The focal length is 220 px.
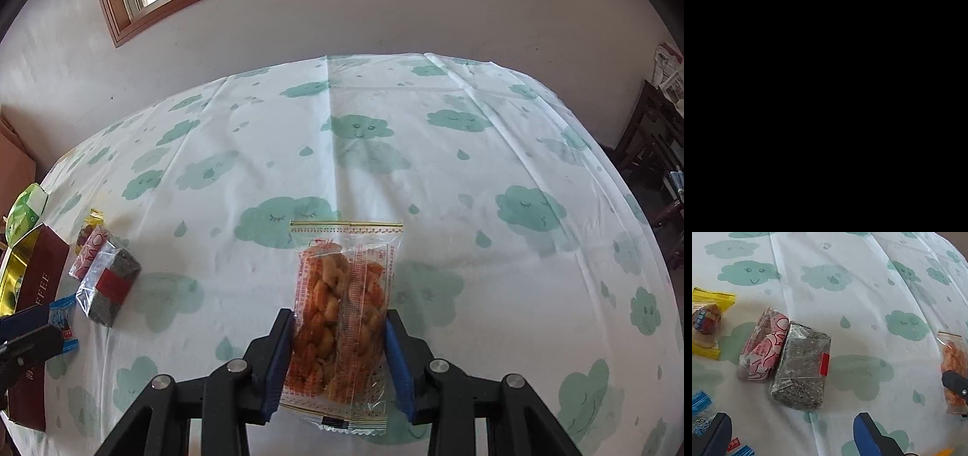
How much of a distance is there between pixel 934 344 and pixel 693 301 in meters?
0.269

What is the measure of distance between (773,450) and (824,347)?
0.084 meters

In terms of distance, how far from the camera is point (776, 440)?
0.469 ft

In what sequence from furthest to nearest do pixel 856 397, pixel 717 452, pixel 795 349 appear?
pixel 856 397 → pixel 795 349 → pixel 717 452

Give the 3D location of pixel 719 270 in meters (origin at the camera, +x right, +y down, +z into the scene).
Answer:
(-0.118, -0.084, 0.209)

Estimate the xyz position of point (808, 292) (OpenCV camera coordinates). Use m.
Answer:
(-0.022, -0.055, 0.230)

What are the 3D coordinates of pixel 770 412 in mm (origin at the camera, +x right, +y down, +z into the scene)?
(-43, 51, 152)

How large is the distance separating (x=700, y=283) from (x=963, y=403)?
1.003ft

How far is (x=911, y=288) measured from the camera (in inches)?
12.05

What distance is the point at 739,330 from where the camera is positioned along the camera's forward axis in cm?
17.9

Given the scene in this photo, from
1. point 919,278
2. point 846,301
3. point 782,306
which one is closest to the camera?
point 782,306

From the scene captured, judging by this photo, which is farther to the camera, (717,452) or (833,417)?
(833,417)

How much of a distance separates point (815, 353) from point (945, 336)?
17.4cm

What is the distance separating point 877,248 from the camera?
34.0 cm

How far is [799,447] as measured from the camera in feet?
0.478

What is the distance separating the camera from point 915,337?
0.821ft

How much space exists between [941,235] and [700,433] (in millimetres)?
1749

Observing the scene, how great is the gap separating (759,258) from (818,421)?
0.636 ft

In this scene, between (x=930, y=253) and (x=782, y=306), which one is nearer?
(x=782, y=306)

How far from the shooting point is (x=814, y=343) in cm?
16.4

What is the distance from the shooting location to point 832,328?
21.4 cm

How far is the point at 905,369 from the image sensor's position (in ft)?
0.718

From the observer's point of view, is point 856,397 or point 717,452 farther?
point 856,397
